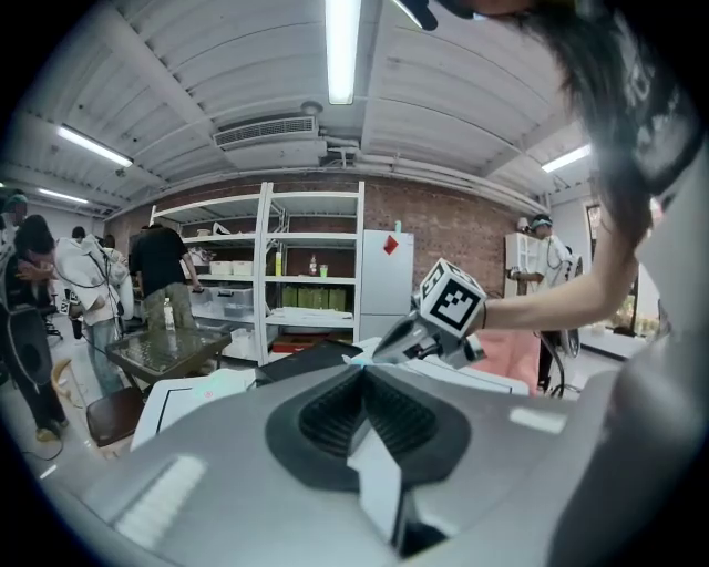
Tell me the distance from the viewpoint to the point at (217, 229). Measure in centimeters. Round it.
It's roughly 159 centimeters from the lens.
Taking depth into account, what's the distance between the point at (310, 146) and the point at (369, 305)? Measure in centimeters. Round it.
The distance is about 195 centimeters.
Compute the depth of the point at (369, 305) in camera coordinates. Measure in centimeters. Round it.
It's about 165 centimeters away.
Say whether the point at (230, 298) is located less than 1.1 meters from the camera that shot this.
no
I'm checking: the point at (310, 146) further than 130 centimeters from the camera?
yes
